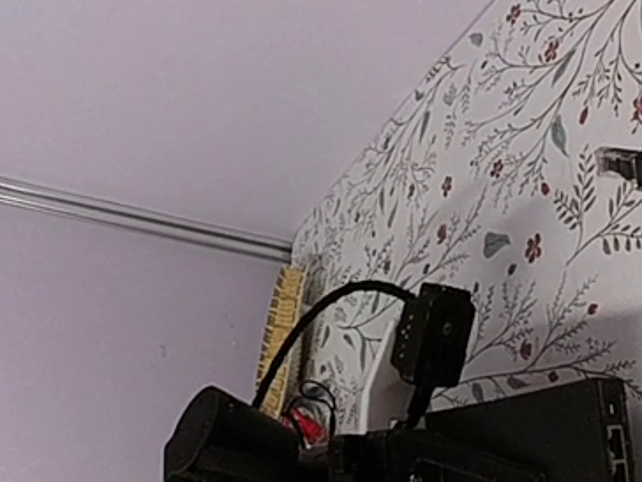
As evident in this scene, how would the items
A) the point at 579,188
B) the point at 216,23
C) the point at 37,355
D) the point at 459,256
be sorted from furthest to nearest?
the point at 37,355
the point at 216,23
the point at 459,256
the point at 579,188

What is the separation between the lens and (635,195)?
0.865 feet

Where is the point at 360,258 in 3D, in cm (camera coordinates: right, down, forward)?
(4.2, 1.9, 63.6)

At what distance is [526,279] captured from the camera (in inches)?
13.46

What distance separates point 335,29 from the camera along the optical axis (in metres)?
0.519

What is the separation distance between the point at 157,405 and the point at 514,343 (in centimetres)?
67.5

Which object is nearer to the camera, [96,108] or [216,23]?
[216,23]

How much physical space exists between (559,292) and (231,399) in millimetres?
193

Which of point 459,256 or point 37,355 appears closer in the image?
point 459,256

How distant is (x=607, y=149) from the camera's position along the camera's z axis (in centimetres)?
27.5

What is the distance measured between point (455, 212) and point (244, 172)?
0.409 m

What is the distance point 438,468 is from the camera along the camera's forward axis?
25.9 centimetres

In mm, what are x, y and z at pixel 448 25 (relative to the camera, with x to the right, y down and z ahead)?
(108, -189, 495)

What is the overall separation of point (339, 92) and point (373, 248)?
16.3 cm

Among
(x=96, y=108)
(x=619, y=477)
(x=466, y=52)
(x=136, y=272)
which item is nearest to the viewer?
(x=619, y=477)

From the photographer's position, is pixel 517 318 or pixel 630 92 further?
pixel 517 318

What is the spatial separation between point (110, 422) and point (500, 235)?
69.4 centimetres

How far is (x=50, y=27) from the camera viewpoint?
54.7 cm

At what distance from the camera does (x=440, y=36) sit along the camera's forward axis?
507 millimetres

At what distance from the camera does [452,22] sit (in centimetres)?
48.9

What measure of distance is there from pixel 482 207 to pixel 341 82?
0.247m

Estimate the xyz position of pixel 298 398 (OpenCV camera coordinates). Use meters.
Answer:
(-0.030, 0.194, 0.729)

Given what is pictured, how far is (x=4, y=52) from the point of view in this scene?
0.584m
